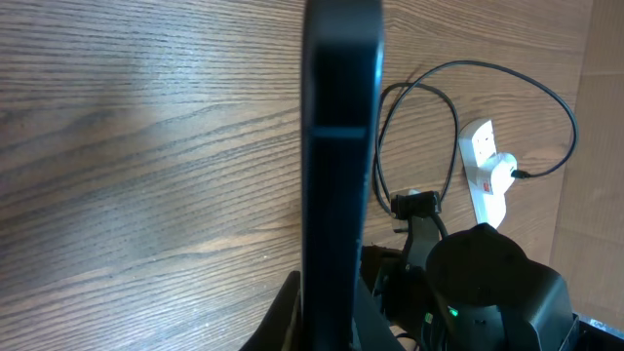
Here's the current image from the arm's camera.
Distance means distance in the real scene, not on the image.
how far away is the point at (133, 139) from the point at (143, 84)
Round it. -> I get 0.04 m.
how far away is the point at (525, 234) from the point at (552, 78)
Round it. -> I get 0.34 m.
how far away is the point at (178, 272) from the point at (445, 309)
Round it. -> I get 0.21 m.
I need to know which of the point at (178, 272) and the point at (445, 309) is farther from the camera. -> The point at (178, 272) sits farther back.
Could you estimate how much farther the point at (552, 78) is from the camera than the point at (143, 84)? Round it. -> Just about 0.41 m.
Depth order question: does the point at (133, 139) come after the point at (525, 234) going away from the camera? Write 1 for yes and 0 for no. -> 0
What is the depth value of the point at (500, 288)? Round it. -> It's roughly 0.17 m from the lens.
